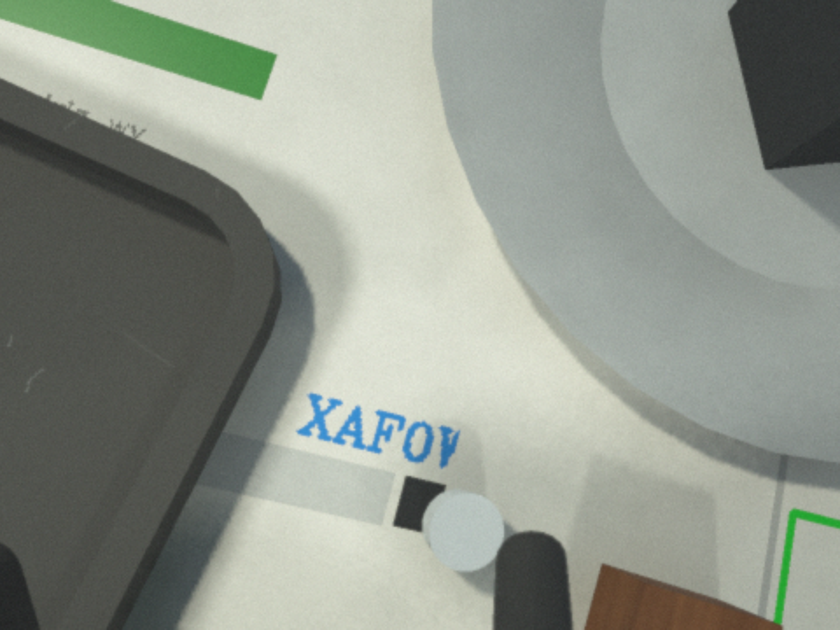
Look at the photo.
To be in line with the cap, the fingertips should slide 0.9 inches to the right.
The forward offset of the plate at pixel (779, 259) from the gripper's fingertips along the gripper's pointing direction is 4.2 inches.
The plate is positioned to the gripper's right.
For pointing at the plate, the required shift in the wrist image is up.
In this camera frame, the fingers aim at pixel (408, 175) once they move up.
Distance from the claw tips to pixel (317, 230) is estimated at 3.8 inches.
The along-axis distance from the fingertips to the cap works out to 1.9 inches.
